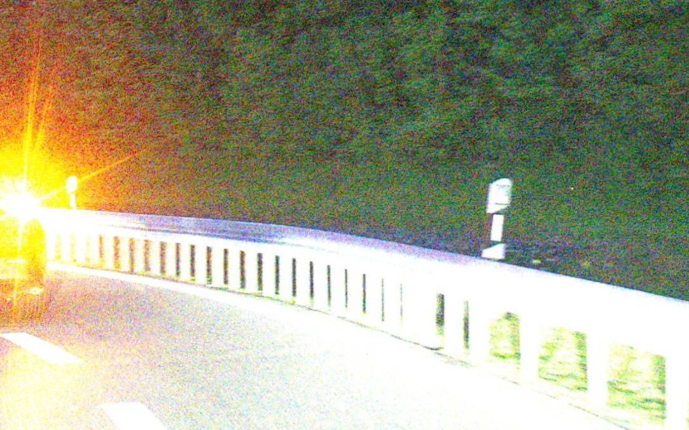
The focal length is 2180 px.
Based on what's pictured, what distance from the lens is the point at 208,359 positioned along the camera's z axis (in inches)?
650

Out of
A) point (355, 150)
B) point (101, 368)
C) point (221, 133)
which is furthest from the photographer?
point (221, 133)

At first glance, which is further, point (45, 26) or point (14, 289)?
point (45, 26)

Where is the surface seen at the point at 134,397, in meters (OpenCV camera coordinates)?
(-1.37, 1.19, 14.22)

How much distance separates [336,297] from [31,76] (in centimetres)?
2216

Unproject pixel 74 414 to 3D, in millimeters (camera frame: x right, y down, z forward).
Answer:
(-1649, 1213, 13367)

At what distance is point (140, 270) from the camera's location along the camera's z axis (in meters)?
28.8

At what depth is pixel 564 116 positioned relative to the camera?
25.2m

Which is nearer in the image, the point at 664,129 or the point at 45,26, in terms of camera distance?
the point at 664,129

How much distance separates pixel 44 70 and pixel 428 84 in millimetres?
12645

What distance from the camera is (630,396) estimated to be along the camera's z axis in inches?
541

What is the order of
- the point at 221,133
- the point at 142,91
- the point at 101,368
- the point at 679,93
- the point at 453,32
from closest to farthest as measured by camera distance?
the point at 101,368, the point at 679,93, the point at 453,32, the point at 221,133, the point at 142,91

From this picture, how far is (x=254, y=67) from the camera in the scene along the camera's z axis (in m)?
35.1

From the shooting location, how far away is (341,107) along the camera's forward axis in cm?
3150

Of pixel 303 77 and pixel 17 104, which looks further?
pixel 17 104

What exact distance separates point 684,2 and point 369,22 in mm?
10887

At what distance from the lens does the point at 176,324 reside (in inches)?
783

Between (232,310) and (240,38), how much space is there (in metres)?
13.9

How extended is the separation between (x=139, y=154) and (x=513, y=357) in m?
22.1

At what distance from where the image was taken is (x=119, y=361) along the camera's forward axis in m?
16.6

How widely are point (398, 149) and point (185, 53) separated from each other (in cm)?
742

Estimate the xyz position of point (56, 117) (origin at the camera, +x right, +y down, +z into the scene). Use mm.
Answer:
(-5347, -1795, 40552)

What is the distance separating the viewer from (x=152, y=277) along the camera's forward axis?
27016 millimetres
